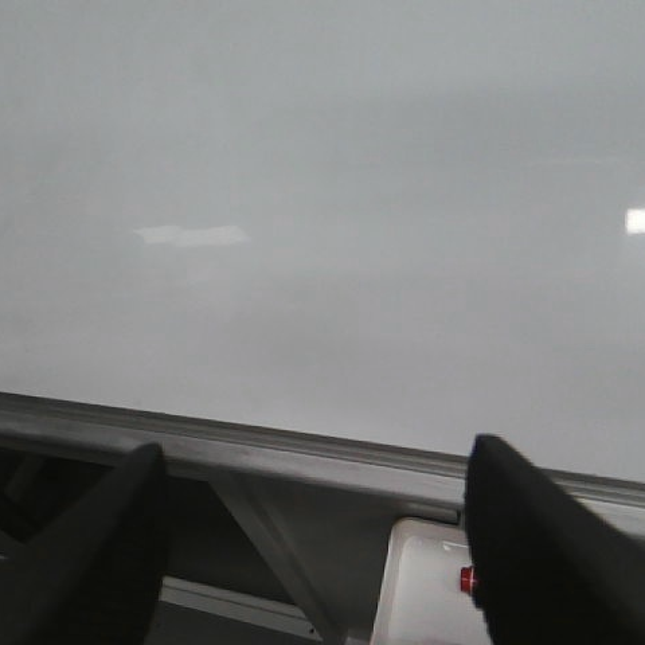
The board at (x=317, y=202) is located 14.2 cm from the end effector's fingertips.
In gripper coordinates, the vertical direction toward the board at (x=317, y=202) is up.
